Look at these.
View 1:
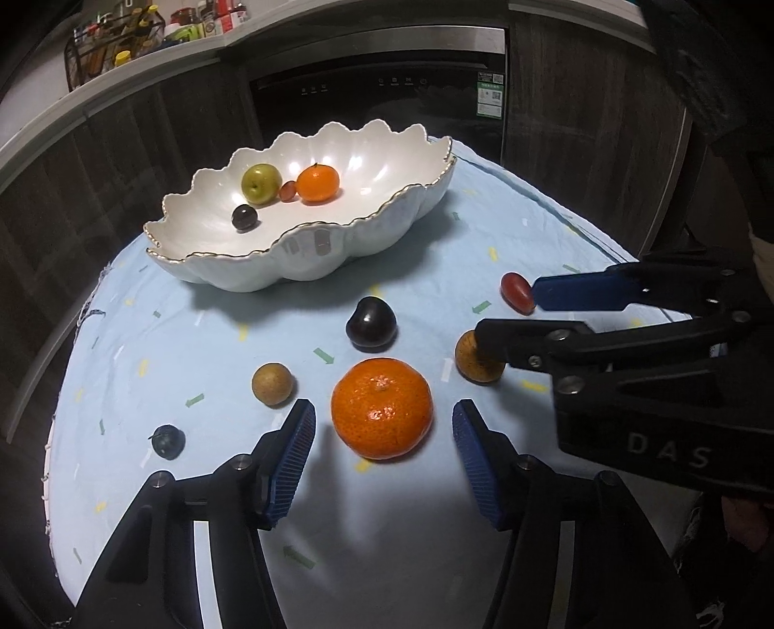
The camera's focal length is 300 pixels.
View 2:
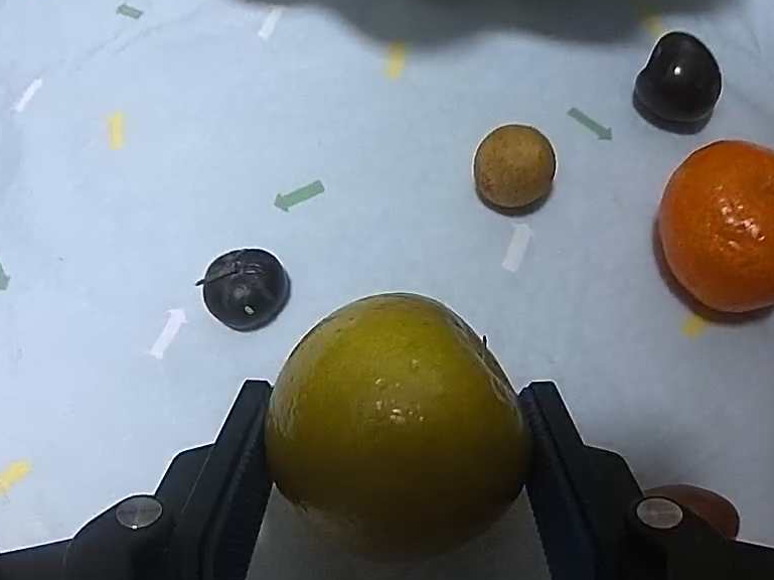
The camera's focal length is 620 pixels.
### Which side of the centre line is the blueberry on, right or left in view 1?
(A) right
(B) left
B

